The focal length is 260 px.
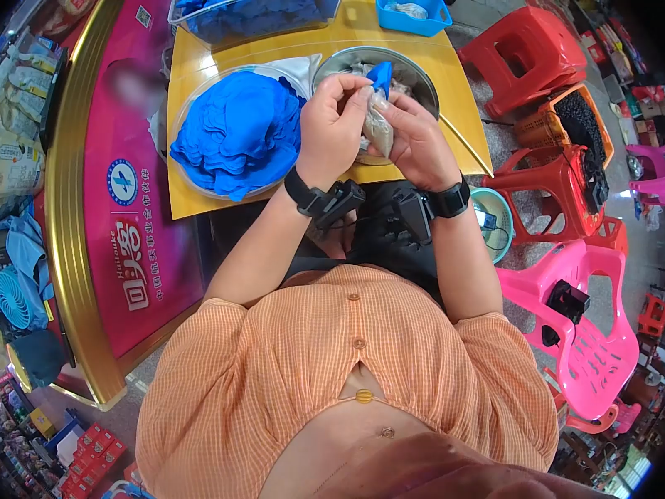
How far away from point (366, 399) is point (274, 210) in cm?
21.5

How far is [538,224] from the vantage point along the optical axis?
902mm

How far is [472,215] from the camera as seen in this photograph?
28.3cm

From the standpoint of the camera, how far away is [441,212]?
0.909 ft

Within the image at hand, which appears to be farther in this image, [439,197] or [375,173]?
[375,173]

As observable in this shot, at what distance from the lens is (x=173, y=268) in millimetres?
492

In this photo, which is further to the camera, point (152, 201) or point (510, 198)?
point (510, 198)

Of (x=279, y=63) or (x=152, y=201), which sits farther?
(x=152, y=201)

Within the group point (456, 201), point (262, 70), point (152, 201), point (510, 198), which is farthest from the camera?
point (510, 198)

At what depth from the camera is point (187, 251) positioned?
0.569m

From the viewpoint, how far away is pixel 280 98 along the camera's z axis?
1.144 ft

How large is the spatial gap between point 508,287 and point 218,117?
924 mm

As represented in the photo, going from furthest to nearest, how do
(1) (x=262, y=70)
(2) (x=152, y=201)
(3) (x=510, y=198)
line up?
(3) (x=510, y=198)
(2) (x=152, y=201)
(1) (x=262, y=70)

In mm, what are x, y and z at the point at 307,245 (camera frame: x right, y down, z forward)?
(-54, -8, 544)

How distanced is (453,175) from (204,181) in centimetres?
34.5

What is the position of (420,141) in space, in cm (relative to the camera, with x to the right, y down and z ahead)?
(9.3, -11.2, 23.8)

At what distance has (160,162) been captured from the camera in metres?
0.444

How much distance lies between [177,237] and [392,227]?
1.551ft

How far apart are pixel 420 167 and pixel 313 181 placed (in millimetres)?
122

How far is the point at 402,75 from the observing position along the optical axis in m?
0.355

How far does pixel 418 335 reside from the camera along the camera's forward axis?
0.792ft

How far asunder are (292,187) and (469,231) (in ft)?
0.719

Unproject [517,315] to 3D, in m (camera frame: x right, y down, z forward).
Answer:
(0.876, 0.300, 0.935)
